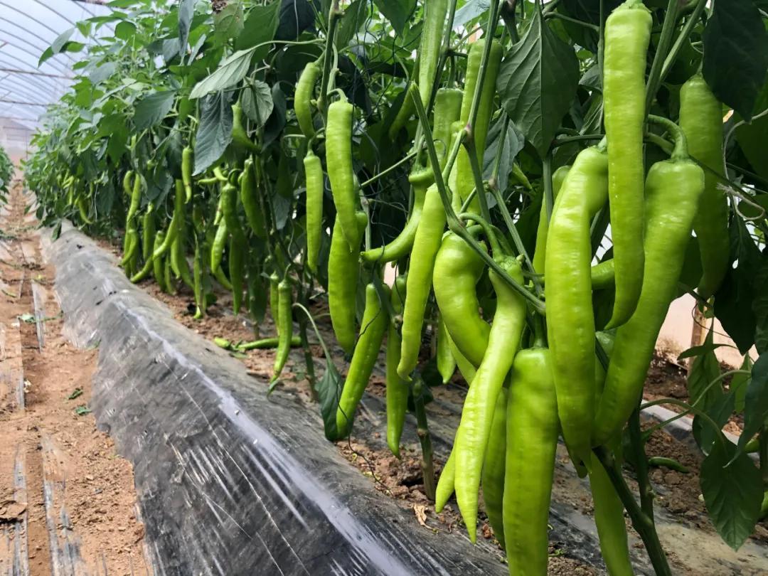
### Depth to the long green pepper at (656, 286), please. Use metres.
0.612 m.

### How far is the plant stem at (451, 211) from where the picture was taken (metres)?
0.674 m.

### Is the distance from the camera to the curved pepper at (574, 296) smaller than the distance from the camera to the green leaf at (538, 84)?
Yes.

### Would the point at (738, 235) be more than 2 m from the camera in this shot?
No.

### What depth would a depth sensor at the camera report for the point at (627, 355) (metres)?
0.628 m.

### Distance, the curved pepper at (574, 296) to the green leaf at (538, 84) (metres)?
0.215 m.

